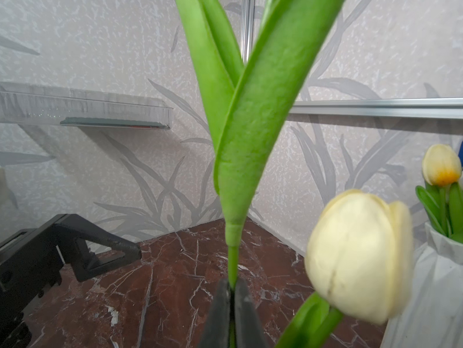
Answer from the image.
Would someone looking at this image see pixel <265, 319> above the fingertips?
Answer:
no
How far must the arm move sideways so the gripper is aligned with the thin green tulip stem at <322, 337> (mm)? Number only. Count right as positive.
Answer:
45
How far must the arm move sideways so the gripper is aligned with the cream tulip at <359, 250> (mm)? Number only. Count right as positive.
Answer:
44
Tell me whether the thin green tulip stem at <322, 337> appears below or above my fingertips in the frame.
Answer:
below
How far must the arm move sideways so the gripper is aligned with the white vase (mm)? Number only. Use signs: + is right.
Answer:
258
